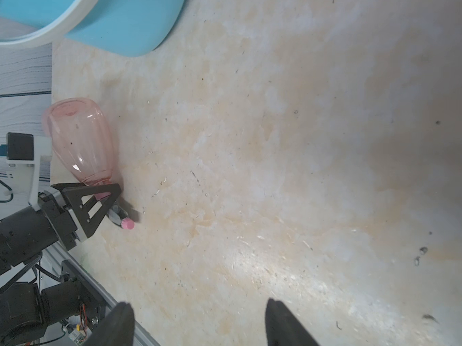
If the robot moves its gripper to the left, does the gripper head toward the light-blue bucket at (112, 2)? Answer: yes
In camera depth, does carrying the pink translucent spray bottle at (85, 159) to the light-blue bucket at (112, 2) take it farther from the lens or closer to the lens? Answer: closer
Along the horizontal axis, is the end effector left of the pink translucent spray bottle at (85, 159)? Answer: no
On screen, relative to the light-blue bucket at (112, 2), is the pink translucent spray bottle at (85, 159) up or down? Answer: down
